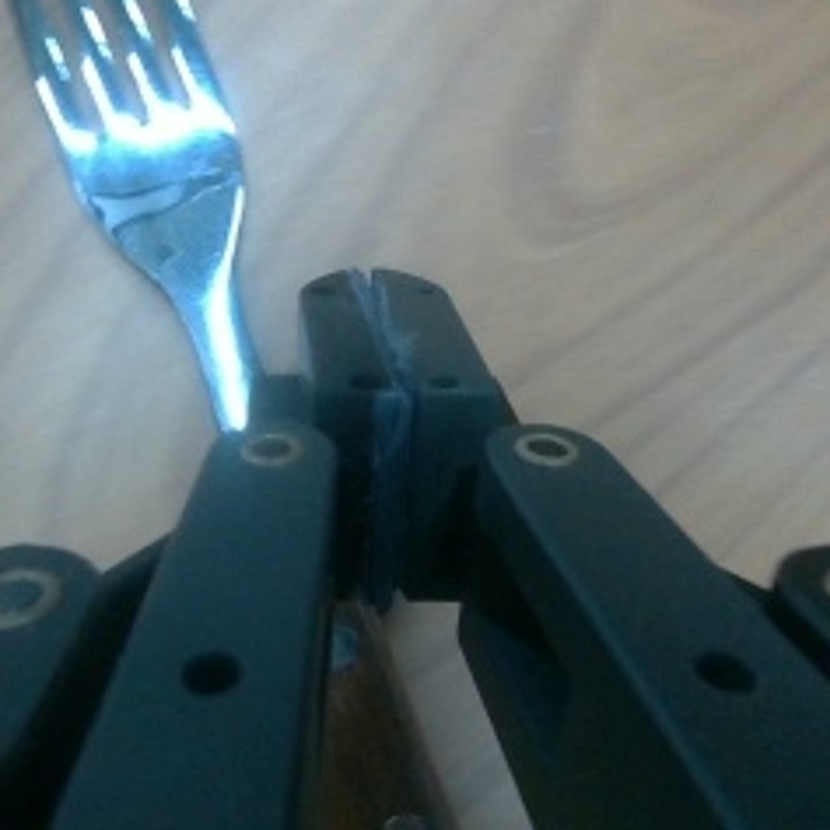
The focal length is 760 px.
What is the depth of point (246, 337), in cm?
10.8
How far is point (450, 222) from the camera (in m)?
0.113
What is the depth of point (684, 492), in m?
0.114
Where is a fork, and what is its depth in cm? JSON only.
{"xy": [117, 54], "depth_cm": 10.9}
